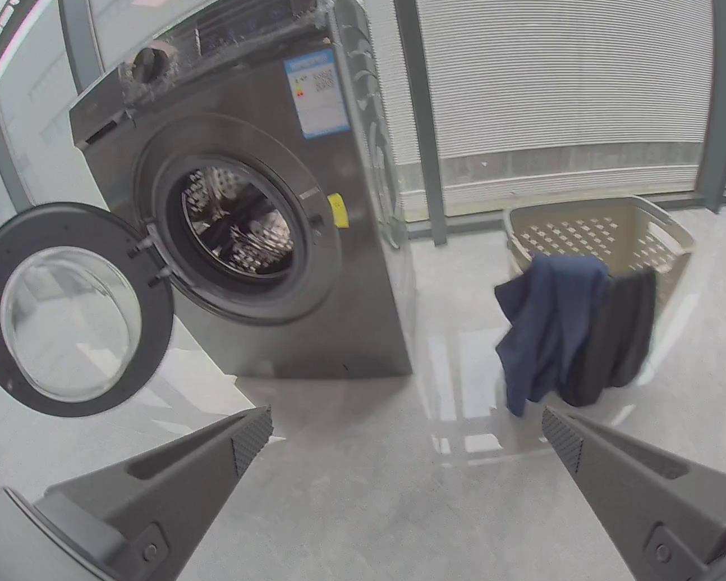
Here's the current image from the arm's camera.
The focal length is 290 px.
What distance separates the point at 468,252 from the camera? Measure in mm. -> Approximately 1085 mm.
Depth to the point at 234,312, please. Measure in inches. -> Roughly 26.3 in from the viewpoint.
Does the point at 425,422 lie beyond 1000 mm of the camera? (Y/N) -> N.
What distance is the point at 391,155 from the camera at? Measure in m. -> Depth: 0.646 m.
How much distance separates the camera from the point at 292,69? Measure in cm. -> It's 31.7 cm away.
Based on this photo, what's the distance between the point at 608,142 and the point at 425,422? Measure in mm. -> Approximately 1334 mm.
